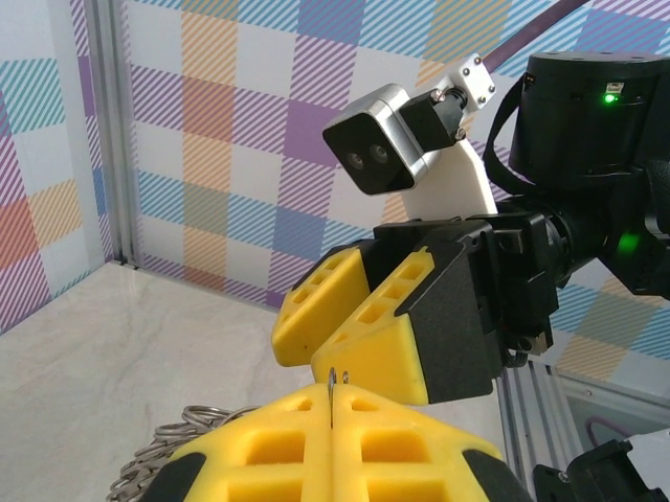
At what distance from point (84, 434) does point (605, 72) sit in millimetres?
573

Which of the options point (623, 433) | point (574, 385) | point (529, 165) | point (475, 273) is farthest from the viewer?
point (574, 385)

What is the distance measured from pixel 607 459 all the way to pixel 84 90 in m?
0.812

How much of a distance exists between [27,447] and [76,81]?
0.499 m

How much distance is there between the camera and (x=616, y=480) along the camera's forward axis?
36.6cm

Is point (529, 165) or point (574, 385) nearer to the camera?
point (529, 165)

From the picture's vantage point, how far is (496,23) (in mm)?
503

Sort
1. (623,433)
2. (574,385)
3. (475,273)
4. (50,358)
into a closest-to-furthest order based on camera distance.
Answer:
(475,273)
(50,358)
(623,433)
(574,385)

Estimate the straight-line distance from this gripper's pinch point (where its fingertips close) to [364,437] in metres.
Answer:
0.024

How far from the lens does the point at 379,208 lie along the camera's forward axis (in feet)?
2.151

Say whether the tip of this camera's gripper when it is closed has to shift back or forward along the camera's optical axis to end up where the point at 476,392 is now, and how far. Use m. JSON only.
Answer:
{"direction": "forward", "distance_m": 0.060}

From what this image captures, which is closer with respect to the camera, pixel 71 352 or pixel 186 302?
pixel 71 352

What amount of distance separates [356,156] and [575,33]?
0.470 m

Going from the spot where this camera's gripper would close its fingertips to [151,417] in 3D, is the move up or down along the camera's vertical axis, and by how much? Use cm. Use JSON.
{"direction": "down", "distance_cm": 16.8}

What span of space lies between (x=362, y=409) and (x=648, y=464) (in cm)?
41.7

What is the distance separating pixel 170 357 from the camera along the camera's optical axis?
58.6cm

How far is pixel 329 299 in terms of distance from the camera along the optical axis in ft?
0.624

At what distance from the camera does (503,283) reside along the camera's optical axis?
0.168 meters

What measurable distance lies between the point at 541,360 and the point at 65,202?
829 mm

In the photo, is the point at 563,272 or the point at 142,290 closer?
the point at 563,272

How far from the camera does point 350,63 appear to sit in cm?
56.7

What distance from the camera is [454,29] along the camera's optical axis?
518 mm

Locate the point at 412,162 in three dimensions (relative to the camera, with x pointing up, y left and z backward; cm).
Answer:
(3.8, -3.5, -17.3)

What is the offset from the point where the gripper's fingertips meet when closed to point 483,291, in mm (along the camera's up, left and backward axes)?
(19, -63, -76)

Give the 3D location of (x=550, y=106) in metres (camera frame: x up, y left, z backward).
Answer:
(0.069, -0.104, -0.192)

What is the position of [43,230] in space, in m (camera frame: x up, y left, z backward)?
(0.033, 0.434, -0.619)

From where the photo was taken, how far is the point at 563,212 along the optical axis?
21.2cm
